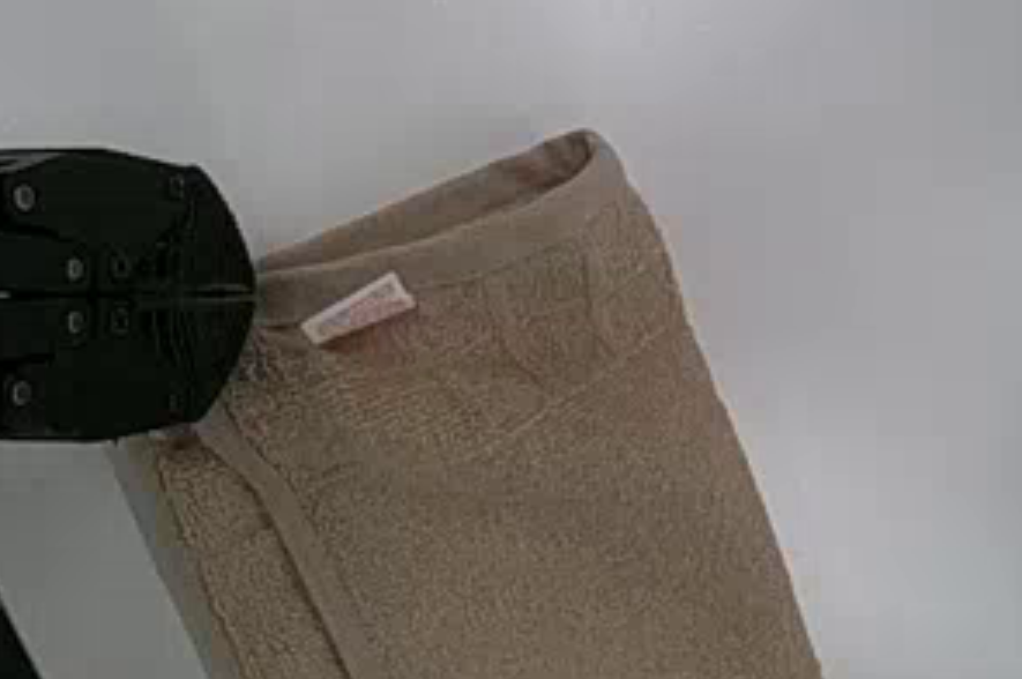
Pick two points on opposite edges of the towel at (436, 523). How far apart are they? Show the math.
Real size ≈ 17.2 cm
Edges: (187, 619), (724, 413)
Apparent size = sqrt((724 - 187)^2 + (619 - 413)^2) = 575 px
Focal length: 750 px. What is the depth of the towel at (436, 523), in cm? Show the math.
Depth = focal length * real size / apparent size = 750 * 17.2 / 575 = 22.4 cm
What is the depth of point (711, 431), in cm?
24.9
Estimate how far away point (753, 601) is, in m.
0.26
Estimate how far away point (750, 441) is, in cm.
27.4
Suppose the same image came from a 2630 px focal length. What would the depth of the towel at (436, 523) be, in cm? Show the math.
Depth = focal length * real size / apparent size = 2630 * 17.2 / 575 = 78.7 cm
